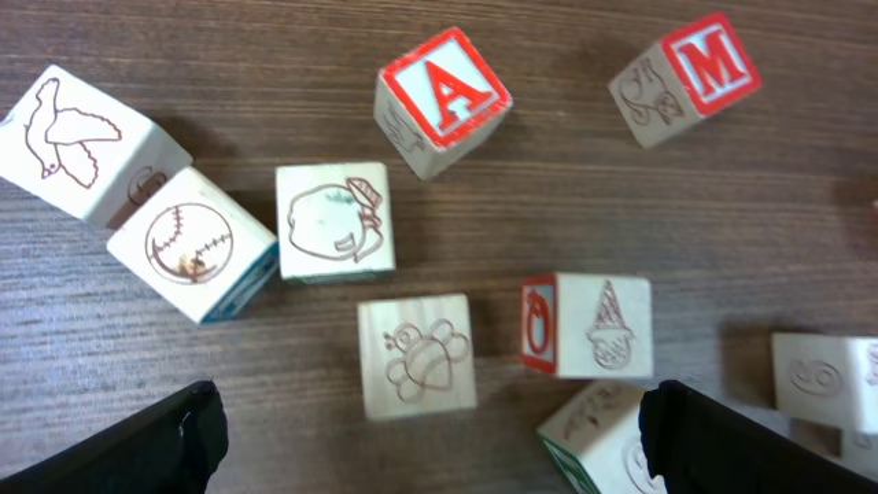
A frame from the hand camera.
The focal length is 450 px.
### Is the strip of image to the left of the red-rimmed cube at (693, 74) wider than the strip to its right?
yes

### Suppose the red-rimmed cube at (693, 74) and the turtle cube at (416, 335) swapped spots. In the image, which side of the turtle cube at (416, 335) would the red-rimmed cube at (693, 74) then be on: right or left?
left

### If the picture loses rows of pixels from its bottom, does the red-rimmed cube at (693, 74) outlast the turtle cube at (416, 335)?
yes

